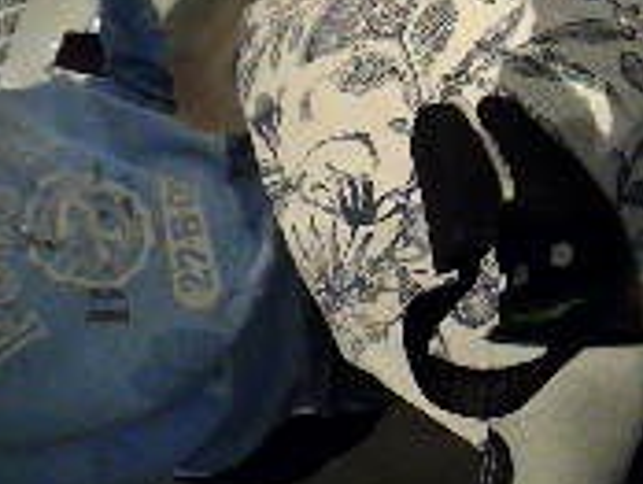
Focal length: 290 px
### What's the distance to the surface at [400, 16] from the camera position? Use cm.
roughly 14.3 cm

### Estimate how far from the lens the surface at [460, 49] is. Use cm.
roughly 12.3 cm

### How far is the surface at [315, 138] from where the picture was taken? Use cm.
roughly 18.0 cm

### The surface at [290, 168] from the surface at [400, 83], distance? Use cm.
roughly 9.2 cm

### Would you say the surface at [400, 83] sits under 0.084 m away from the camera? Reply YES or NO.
NO

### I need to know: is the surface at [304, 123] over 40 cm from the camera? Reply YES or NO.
NO

